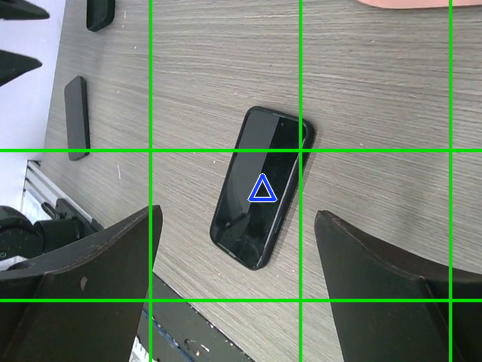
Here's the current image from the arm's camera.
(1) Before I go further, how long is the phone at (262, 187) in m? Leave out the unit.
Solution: 0.150
